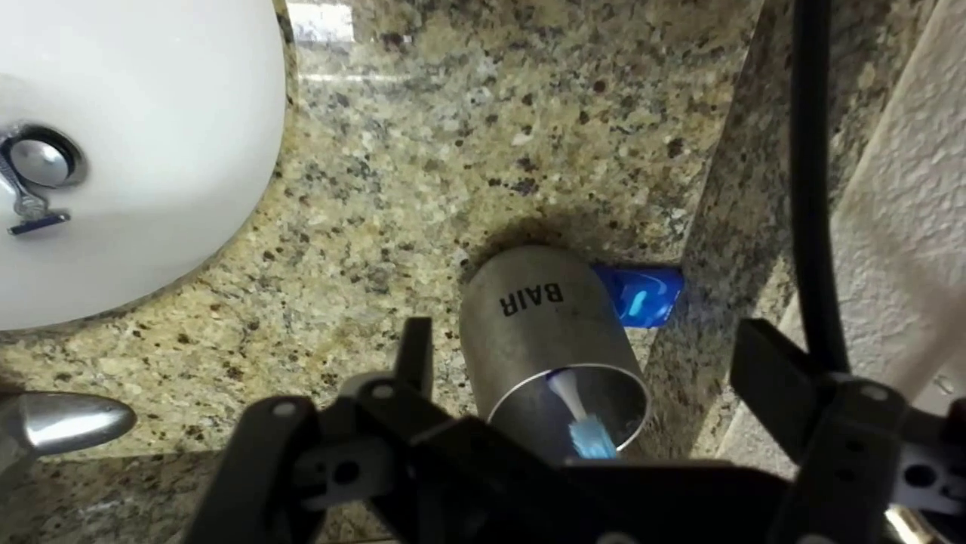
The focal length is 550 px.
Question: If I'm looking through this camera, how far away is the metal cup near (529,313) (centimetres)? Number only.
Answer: 25.9

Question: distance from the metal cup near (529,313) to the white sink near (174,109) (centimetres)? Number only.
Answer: 19.0

